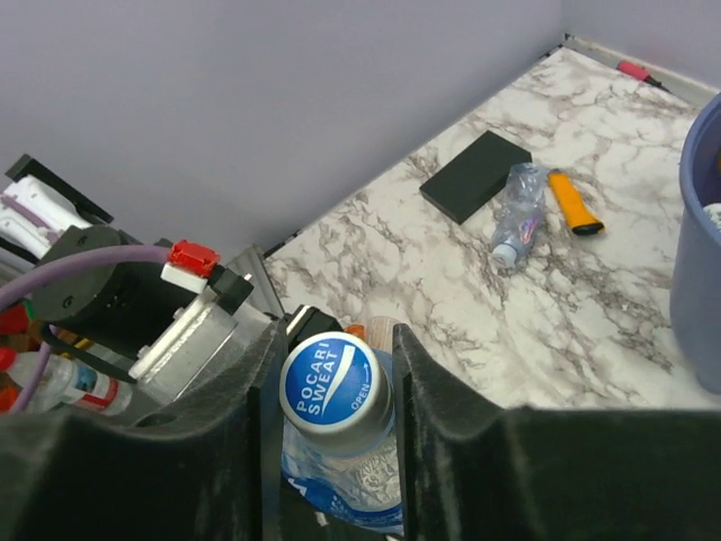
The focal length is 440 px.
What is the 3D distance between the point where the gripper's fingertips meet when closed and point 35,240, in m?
0.353

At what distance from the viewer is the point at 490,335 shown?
1.956ft

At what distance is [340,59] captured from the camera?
708 mm

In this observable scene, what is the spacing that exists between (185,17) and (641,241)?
0.673 metres

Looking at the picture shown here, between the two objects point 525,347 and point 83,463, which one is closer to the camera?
point 83,463

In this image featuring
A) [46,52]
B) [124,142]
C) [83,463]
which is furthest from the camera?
[124,142]

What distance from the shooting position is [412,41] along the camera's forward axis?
743 millimetres

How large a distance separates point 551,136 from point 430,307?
35.5cm

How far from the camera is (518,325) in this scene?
587 millimetres

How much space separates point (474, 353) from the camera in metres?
0.592

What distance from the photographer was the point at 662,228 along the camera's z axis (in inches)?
22.65

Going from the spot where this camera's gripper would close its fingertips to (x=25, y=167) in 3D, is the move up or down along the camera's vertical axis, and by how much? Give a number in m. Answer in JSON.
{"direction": "up", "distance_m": 0.124}

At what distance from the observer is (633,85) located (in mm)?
716

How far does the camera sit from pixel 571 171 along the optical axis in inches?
26.62

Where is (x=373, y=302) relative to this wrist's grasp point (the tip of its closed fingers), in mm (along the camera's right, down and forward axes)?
(21, 26, 552)

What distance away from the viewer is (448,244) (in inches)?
27.54

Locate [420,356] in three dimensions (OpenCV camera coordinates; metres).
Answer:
(0.014, 0.020, 0.109)

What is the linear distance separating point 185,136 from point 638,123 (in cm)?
70.1

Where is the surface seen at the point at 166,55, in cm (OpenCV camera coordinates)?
(-27.0, -29.8, 59.7)

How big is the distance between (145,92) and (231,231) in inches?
11.18

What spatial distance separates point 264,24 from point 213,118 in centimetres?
15.8

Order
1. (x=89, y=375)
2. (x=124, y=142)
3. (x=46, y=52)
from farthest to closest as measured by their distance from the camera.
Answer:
(x=89, y=375)
(x=124, y=142)
(x=46, y=52)

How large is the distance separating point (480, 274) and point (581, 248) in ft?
0.464

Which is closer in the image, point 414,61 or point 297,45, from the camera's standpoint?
point 297,45

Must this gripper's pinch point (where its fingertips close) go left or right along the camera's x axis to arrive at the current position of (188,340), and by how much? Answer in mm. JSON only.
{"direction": "left", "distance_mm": 62}

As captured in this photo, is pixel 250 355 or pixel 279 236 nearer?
pixel 250 355

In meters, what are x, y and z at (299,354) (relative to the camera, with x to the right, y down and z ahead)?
(-0.019, 0.023, 0.127)
